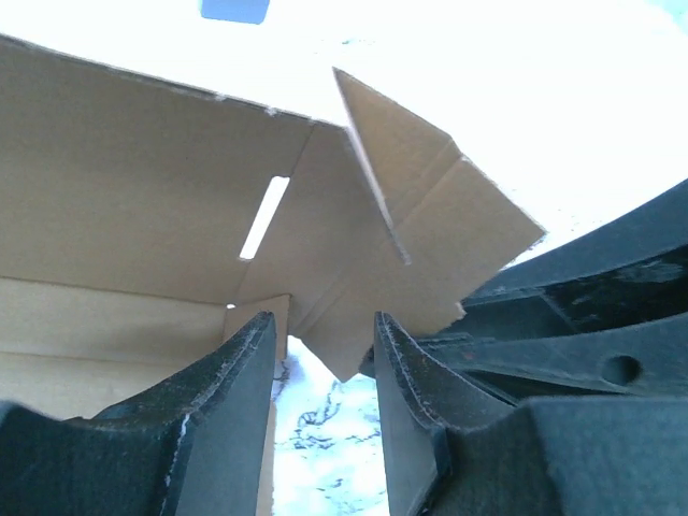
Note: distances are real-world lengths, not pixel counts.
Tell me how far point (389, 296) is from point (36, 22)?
23.9 cm

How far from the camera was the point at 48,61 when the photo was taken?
9.7cm

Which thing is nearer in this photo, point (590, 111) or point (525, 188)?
point (525, 188)

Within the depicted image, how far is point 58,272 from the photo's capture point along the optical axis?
15.4 cm

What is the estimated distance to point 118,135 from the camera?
0.11 m

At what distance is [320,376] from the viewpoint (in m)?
0.21

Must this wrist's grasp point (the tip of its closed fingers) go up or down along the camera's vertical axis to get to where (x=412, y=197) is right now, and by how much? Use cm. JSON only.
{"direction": "up", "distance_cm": 3.6}

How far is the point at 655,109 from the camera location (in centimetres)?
54.1

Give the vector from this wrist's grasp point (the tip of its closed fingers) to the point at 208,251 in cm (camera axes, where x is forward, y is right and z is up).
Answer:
(0.5, -3.8, 2.3)

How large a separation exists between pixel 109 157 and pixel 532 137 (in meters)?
0.36

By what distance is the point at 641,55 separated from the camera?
0.61 meters

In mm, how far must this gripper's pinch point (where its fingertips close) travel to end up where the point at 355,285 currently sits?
16

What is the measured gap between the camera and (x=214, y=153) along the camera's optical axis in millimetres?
120

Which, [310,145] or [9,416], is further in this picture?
[310,145]

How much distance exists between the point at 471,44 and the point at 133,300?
15.26 inches

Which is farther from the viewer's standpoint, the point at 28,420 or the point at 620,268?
the point at 620,268

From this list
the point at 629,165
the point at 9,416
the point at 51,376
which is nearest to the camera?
the point at 9,416

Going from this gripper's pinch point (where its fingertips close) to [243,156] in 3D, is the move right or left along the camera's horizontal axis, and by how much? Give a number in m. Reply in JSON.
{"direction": "left", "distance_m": 0.020}

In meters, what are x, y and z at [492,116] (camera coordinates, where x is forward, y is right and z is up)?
(0.385, 0.123, 0.117)

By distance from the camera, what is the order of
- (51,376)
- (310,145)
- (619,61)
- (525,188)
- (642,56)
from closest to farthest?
(310,145), (51,376), (525,188), (619,61), (642,56)

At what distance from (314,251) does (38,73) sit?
84mm

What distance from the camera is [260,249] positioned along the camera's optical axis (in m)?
0.15

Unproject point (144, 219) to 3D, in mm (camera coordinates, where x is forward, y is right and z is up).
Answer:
(139, -60, 11)

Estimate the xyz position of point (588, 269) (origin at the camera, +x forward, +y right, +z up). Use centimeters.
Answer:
(13.9, 7.3, -0.3)

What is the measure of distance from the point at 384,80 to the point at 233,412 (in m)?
0.31

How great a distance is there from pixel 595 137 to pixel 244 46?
33.8 centimetres

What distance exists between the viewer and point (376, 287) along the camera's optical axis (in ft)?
0.48
